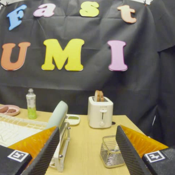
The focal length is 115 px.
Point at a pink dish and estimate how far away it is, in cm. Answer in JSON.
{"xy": [8, 109], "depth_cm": 67.5}
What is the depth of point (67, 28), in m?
0.834
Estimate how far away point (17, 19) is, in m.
0.793
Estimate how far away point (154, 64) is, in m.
0.856
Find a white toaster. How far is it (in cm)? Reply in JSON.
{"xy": [100, 112], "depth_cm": 54.8}
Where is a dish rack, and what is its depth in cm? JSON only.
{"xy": [1, 129], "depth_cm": 37.2}
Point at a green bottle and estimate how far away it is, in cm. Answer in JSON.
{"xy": [31, 104], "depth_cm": 61.3}
